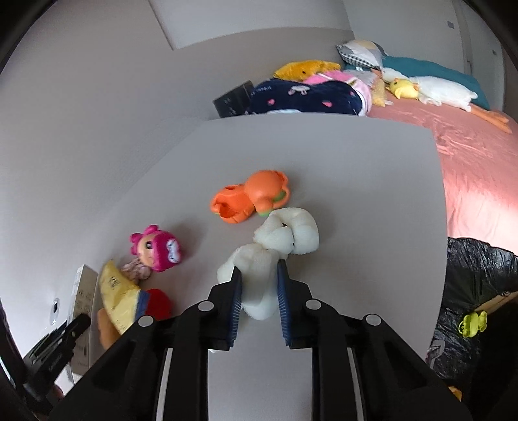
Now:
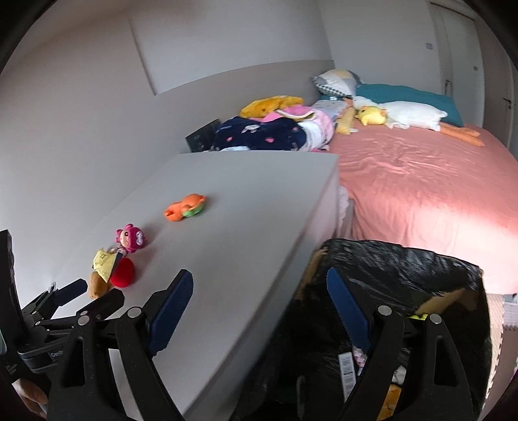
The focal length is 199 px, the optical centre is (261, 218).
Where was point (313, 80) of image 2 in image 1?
[338, 49]
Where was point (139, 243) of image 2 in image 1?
[174, 259]
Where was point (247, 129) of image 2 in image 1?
[294, 90]
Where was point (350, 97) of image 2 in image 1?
[379, 68]
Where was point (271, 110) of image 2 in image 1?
[313, 73]
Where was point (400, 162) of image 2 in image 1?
[443, 141]
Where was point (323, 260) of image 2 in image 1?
hidden
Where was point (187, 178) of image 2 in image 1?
[231, 148]
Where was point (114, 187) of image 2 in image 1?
[122, 167]
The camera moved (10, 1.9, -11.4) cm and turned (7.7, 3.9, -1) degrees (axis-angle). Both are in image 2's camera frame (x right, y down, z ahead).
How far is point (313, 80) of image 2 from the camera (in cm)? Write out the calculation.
Match in image 1: (338, 49)
Lens distortion: too large to triangulate
Depth ~ 136.9 cm
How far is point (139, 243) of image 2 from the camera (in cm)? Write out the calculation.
Match in image 1: (174, 259)
Lens distortion: too large to triangulate
Depth ~ 26.5 cm
